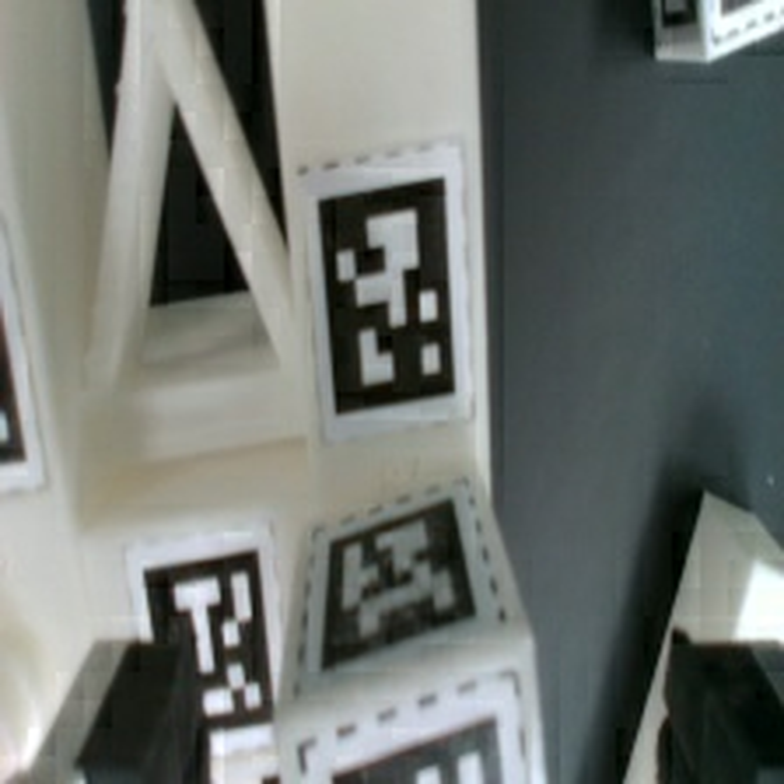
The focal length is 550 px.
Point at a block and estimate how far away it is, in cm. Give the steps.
Pixel: (411, 656)
Edge pixels: (292, 631), (530, 631)
Apparent span = 530 - 292 = 238 px
True span ~ 3.5 cm
Distance = focal length * true span / apparent span = 550 * 3.5 / 238 = 8.1 cm
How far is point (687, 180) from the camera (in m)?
0.189
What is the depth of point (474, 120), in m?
0.092
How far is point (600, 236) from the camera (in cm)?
19.1
